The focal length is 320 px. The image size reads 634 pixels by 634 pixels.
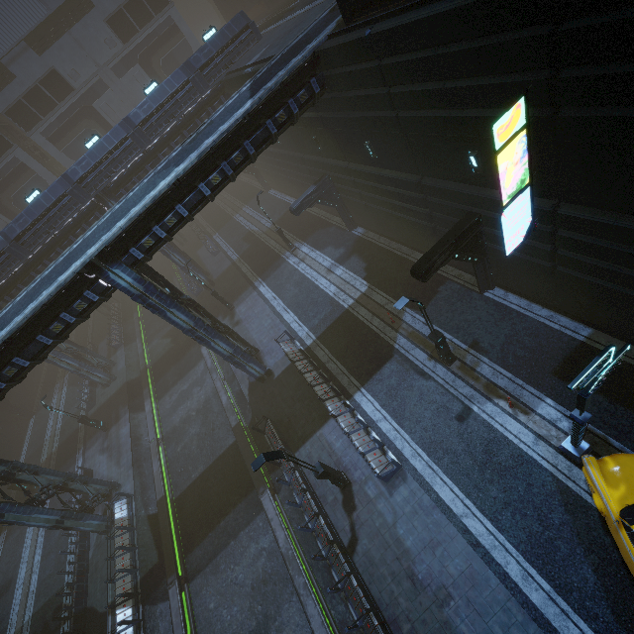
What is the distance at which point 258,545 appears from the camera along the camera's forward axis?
53.3 feet

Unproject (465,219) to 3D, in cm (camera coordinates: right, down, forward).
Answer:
(617, -406, 1320)

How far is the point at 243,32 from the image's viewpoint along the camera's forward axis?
76.9 feet

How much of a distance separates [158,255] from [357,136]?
142 ft

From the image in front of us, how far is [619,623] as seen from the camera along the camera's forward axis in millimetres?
8766

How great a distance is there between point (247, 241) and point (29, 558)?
31.0 meters

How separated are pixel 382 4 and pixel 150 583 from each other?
28.0 meters

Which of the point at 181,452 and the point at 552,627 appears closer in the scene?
the point at 552,627

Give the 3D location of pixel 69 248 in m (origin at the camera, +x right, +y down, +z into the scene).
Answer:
(-12.29, -3.42, 15.76)

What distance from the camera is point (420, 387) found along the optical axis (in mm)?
15352

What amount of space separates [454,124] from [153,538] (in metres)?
26.3

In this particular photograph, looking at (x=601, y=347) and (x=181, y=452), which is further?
(x=181, y=452)

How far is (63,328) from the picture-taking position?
13.9 metres

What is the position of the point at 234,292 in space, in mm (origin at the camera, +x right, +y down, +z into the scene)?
(-7661, -2248, 29359)

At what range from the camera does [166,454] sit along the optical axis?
23.5m

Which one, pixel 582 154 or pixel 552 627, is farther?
pixel 552 627

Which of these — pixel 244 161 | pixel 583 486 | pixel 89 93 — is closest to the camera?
pixel 583 486

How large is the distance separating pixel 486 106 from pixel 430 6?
3071 mm

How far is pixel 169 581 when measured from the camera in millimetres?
16797

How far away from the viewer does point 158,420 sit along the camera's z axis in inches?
1022

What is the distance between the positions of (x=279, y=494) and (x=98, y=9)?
53928mm

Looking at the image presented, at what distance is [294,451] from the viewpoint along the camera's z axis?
55.5ft

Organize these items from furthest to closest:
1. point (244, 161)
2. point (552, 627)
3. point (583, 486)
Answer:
point (244, 161) → point (583, 486) → point (552, 627)
